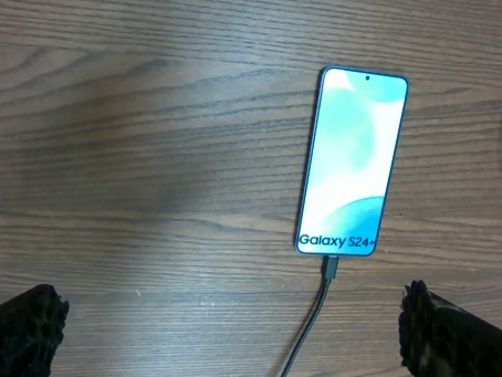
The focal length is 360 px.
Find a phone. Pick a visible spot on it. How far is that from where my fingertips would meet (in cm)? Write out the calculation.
Where the fingertips would meet: pixel (233, 305), depth ~ 9.5 cm
Phone: pixel (357, 126), depth ~ 29.4 cm
Ahead = object depth - fingertip depth = 29.4 - 9.5 = 19.9 cm
Right of the fingertips ~ 10.0 cm
Down from the fingertips ~ -7.6 cm
Straight-line distance = sqrt(ahead**2 + right**2 + down**2) = sqrt(19.9**2 + 10.0**2 + (-7.6)**2) = 23.5 cm
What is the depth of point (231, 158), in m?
0.29
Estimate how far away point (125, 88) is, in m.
0.27
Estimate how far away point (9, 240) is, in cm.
27.9
